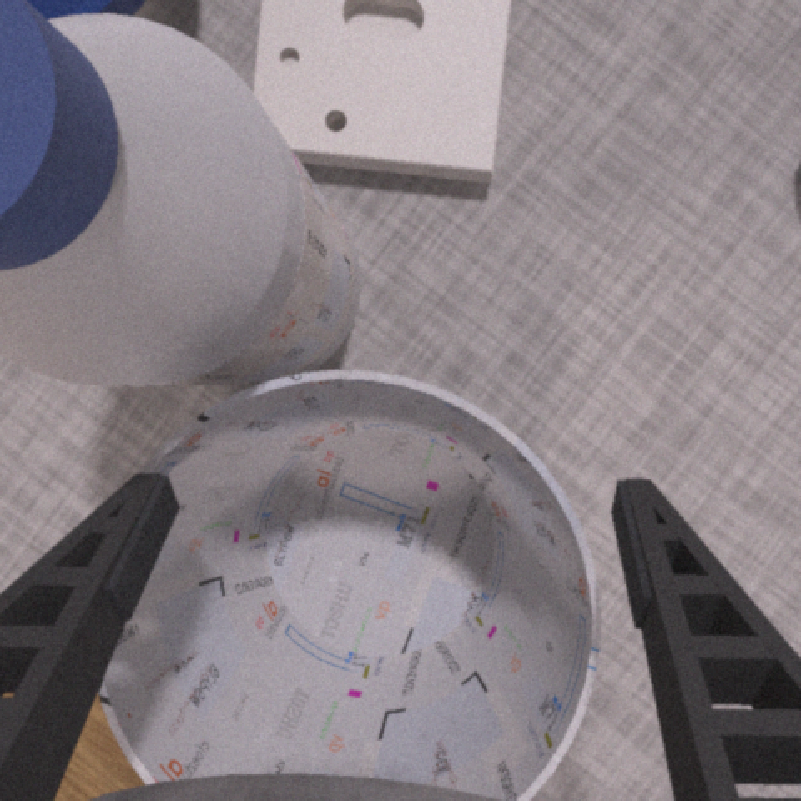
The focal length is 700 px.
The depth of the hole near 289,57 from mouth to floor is 3 millimeters.
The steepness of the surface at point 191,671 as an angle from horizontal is 79°.
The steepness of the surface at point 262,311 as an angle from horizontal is 89°.
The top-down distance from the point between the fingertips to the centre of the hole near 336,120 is 92 millimeters.
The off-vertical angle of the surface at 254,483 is 15°.
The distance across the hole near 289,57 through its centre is 5 millimeters.
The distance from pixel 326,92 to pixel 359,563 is 128 millimeters.
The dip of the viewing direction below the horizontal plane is 86°.
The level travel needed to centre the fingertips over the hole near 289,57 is 111 millimeters.
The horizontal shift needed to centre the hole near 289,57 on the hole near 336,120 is 21 millimeters.
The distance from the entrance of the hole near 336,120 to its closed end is 7 millimeters.
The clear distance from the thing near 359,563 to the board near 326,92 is 67 millimeters.
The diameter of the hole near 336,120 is 6 millimeters.
